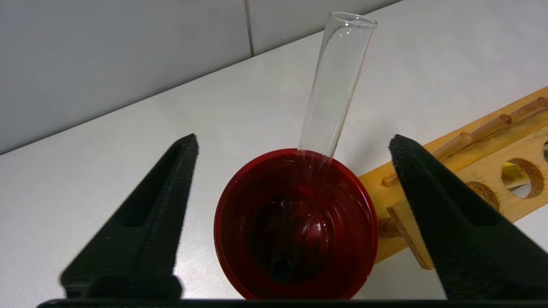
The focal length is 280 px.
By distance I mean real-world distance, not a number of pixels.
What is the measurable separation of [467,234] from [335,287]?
0.094m

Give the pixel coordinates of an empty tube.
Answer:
(336,81)

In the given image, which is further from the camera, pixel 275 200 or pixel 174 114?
pixel 174 114

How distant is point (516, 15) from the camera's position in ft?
0.976

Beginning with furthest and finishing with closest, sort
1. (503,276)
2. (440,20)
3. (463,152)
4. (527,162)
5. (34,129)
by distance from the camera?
(440,20)
(34,129)
(463,152)
(527,162)
(503,276)

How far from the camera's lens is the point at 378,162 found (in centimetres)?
24.4

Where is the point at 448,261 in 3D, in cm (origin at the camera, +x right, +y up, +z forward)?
(5.2, -3.2, 8.0)

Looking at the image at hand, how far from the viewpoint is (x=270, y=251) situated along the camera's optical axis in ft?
0.690

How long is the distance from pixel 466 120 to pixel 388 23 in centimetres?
13.1

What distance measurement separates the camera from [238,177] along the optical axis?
0.486 feet

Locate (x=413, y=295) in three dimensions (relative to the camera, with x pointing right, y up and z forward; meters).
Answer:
(0.108, -0.109, 0.207)

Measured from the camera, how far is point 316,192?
0.189 m

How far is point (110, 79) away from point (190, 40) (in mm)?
77

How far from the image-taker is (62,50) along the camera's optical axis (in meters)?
0.196

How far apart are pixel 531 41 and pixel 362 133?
21.2 cm

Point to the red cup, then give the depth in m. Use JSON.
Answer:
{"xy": [296, 224], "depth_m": 0.213}

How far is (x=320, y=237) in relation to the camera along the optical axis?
206 millimetres

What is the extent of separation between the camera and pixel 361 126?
257 mm

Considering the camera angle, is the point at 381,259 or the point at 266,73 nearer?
the point at 381,259
